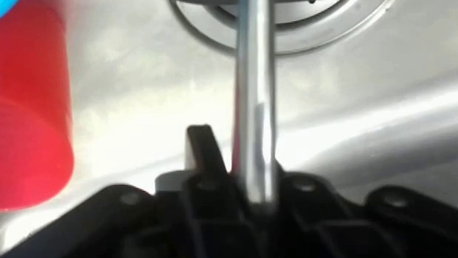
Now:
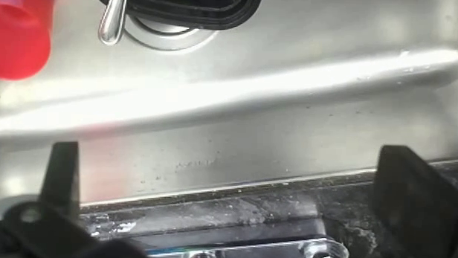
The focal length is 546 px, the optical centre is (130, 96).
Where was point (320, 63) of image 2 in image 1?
out of view
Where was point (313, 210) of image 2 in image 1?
out of view
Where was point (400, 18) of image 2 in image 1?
out of view
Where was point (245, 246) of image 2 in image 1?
out of view
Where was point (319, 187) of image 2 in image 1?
out of view
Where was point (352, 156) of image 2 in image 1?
out of view
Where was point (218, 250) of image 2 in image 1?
out of view
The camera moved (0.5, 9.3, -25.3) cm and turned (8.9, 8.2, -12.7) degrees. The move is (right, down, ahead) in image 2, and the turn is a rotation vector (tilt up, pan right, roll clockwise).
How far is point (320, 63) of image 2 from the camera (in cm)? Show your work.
In image 1: out of view, so can't triangulate
Estimated depth ~ 54.2 cm
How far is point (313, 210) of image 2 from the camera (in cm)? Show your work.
In image 1: out of view, so can't triangulate
Estimated depth ~ 47.9 cm
